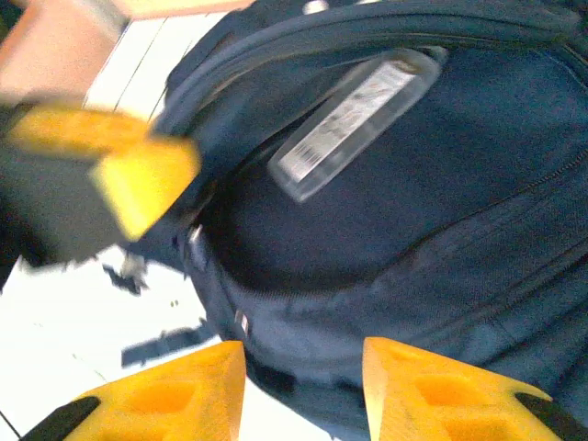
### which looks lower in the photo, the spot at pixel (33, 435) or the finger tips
the spot at pixel (33, 435)

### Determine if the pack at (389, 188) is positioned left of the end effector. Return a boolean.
false

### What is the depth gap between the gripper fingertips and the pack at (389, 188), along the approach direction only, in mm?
136 millimeters

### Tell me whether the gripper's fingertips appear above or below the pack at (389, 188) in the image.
below

